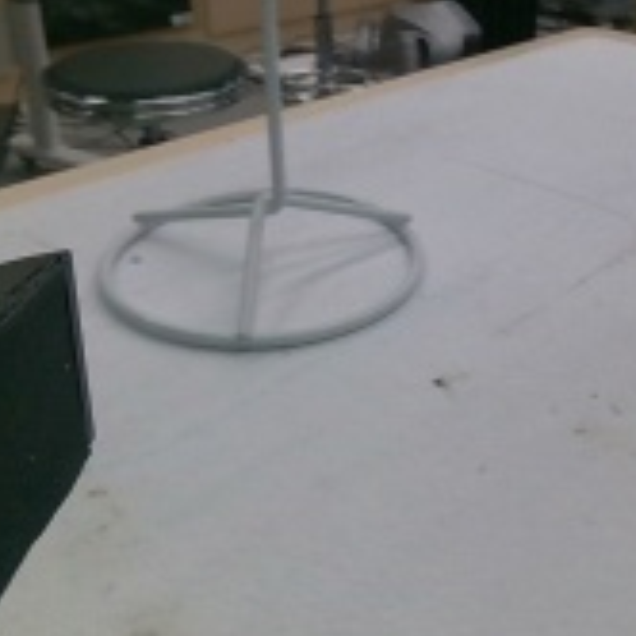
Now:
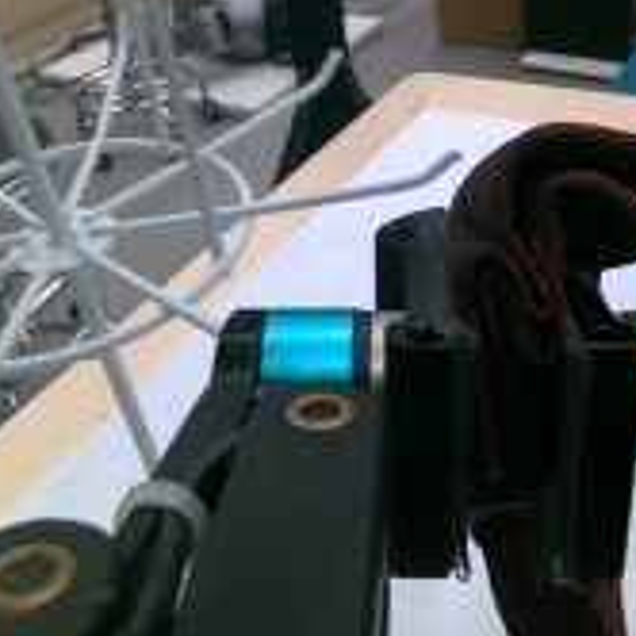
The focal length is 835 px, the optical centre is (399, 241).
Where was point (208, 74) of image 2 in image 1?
hidden
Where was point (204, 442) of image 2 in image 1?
on the gripper
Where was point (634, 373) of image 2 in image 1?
on the gripper
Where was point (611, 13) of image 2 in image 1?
out of view
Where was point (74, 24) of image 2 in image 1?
[289, 38]
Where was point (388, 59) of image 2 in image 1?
hidden
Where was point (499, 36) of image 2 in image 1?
out of view
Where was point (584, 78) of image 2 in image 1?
out of view
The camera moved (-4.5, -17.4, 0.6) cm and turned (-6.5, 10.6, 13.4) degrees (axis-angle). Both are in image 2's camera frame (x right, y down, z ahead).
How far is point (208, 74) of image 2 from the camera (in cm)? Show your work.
Same point in image 1: hidden, so can't triangulate
Depth ≈ 243.8 cm
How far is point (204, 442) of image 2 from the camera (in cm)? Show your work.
Same point in image 1: it moves with the camera, so can't triangulate
Depth ≈ 7.4 cm
